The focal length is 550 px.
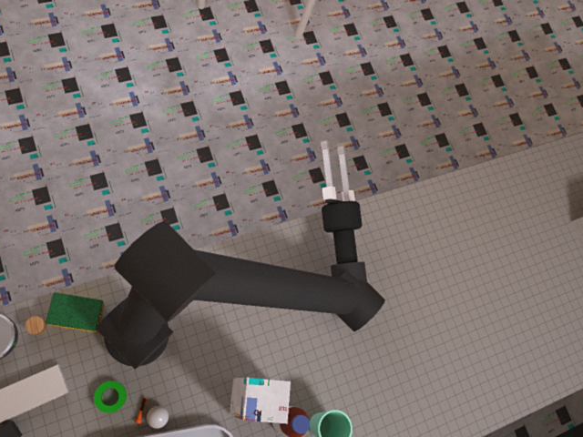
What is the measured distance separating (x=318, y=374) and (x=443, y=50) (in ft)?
5.276

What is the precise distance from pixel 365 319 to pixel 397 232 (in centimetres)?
27.0

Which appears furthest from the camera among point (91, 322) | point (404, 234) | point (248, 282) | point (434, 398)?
point (404, 234)

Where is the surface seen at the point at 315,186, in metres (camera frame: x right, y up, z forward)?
(0.086, 0.115, 1.963)

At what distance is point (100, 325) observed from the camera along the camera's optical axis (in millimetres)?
963

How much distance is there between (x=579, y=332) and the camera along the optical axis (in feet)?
4.260

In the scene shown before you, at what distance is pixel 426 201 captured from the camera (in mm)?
1307

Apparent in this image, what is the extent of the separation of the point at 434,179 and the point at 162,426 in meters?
0.812

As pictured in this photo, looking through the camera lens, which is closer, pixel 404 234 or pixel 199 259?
pixel 199 259

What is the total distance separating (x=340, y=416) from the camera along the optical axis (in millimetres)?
1049

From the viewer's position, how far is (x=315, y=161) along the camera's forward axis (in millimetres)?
1991

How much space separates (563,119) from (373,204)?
4.711ft

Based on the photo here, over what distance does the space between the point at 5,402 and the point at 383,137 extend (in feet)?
5.013

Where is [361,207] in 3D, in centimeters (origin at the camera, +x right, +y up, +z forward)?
(16.0, 2.6, 126.6)

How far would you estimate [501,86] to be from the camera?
2.271 meters

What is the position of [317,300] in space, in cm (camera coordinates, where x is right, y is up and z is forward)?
(4.6, -14.4, 96.8)

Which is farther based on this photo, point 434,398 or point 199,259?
point 434,398

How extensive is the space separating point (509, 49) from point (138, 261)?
83.71 inches

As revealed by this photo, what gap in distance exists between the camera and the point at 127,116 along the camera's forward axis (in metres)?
1.883

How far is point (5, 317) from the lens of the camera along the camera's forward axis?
1.012m

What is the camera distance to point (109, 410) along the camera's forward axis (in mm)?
1018

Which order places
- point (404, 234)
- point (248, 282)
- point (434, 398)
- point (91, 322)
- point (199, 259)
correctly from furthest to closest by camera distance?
point (404, 234), point (434, 398), point (91, 322), point (248, 282), point (199, 259)

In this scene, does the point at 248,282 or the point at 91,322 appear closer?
the point at 248,282
